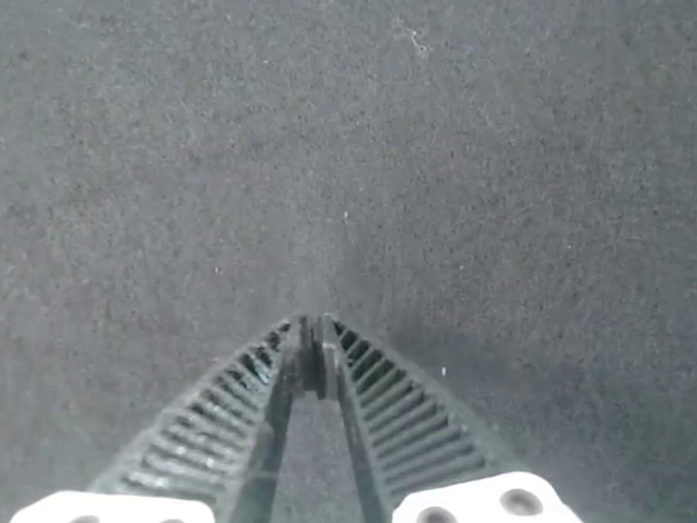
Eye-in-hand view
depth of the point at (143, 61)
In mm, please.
154 mm.
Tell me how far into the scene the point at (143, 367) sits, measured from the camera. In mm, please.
151 mm.
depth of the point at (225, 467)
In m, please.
0.085 m.
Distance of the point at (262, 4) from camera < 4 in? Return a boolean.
False
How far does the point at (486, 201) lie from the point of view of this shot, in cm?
14.1 cm.
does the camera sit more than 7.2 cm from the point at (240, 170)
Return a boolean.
True
